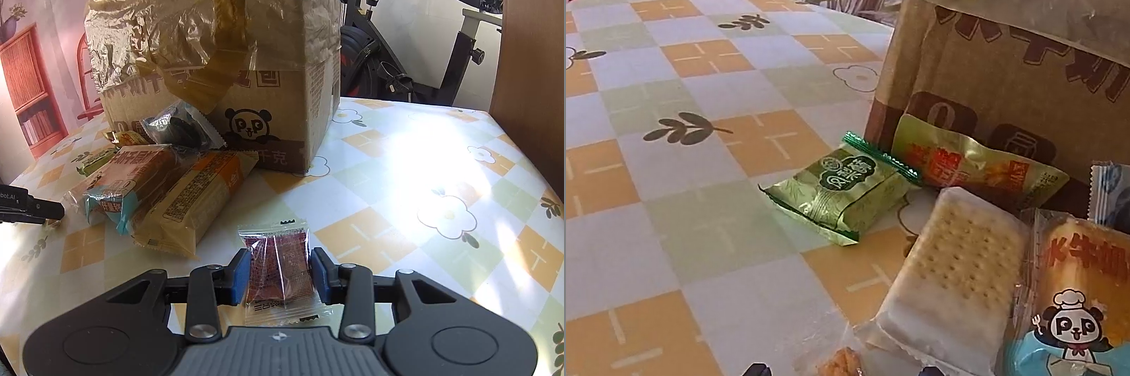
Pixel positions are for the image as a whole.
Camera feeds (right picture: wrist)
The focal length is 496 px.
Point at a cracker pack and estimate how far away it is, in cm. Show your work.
Location: (950, 282)
Opposite edges: (905, 261), (1010, 316)
Apparent size = sqrt((1010 - 905)^2 + (316 - 261)^2) = 119 px
Physical size ≈ 4.9 cm
Distance = focal length * physical size / apparent size = 496 * 4.9 / 119 = 20.4 cm
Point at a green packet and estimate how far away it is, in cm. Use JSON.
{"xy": [842, 194], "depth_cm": 22.0}
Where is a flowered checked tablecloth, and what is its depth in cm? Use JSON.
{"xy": [588, 210], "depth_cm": 20.7}
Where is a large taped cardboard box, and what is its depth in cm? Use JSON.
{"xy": [1115, 12], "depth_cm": 17.3}
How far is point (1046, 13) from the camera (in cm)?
18.5
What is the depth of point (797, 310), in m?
0.20
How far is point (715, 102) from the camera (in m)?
0.28
